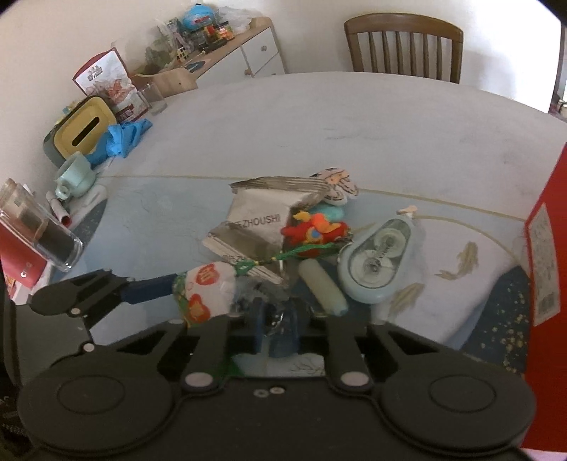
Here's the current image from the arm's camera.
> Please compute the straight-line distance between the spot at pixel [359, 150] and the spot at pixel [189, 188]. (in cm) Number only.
22.2
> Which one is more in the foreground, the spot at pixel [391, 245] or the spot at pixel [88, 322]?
spot at pixel [88, 322]
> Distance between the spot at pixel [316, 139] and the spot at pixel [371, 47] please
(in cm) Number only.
80.7
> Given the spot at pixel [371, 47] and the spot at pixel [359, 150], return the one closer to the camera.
spot at pixel [359, 150]
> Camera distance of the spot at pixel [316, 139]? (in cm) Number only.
31.6
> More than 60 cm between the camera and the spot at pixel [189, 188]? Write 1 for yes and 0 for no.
0
